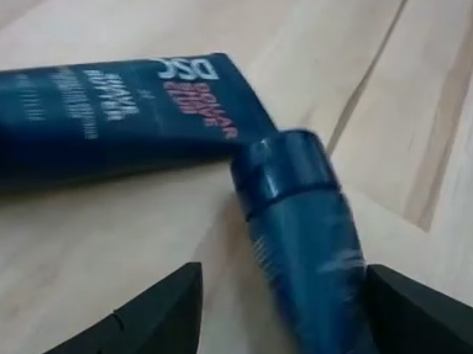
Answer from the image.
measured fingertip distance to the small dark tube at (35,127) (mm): 74
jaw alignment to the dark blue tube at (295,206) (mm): right by 2; up by 22
